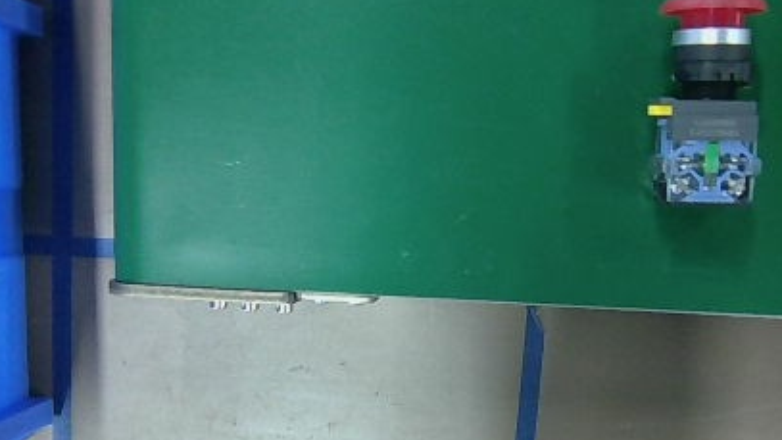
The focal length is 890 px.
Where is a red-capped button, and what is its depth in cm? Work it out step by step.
Position in the image: (702, 10)
Endpoints: (659, 10), (765, 10)
Apparent span = 765 - 659 = 106 px
Real span ≈ 4.0 cm
Distance from the camera = focal length × real span / apparent span = 890 × 4.0 / 106 = 33.6 cm
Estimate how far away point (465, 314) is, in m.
0.451
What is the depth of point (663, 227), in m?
0.373
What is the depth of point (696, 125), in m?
0.341
